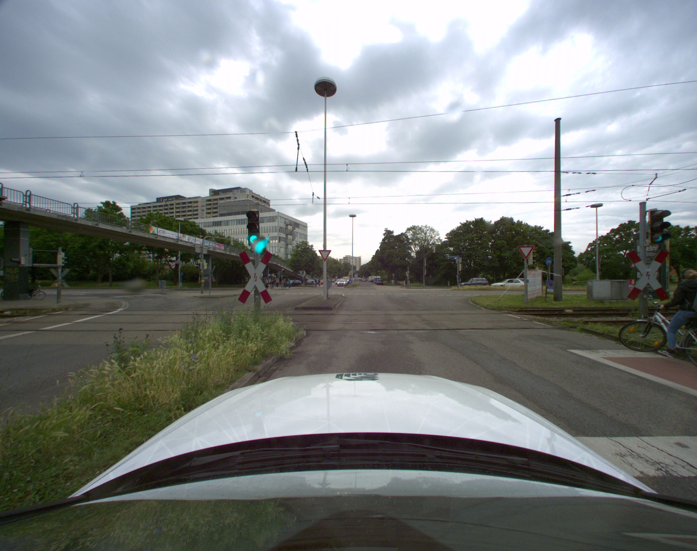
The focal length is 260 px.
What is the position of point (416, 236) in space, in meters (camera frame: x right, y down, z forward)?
(16.28, -9.40, 67.17)

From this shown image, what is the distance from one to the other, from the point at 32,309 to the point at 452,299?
23.9 metres

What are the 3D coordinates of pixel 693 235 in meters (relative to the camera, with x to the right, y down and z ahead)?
(68.47, -7.74, 52.43)

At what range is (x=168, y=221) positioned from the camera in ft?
156

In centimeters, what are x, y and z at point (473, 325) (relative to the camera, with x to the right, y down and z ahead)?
(399, 167, 863)

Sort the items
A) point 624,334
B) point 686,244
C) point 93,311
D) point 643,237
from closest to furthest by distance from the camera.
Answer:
point 624,334 < point 93,311 < point 643,237 < point 686,244

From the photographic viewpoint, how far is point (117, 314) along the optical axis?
11985mm

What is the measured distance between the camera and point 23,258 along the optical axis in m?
17.3

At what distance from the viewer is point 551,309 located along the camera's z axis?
13.1 meters

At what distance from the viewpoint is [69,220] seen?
18857 mm

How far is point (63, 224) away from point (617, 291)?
37.3 m

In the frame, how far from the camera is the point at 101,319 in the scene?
1032 centimetres

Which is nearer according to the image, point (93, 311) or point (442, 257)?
point (93, 311)

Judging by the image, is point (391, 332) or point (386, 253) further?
point (386, 253)

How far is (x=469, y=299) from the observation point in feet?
57.9

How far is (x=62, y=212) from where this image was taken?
60.7 feet

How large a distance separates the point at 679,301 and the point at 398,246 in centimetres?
6141

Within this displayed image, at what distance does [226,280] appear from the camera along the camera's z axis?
6149cm

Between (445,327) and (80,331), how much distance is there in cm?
1136

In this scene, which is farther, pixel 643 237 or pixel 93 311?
pixel 643 237

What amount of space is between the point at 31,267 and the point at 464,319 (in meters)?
23.6

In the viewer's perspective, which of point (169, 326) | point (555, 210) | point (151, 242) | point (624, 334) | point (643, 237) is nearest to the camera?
point (624, 334)

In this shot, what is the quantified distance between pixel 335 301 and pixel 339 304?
91 cm
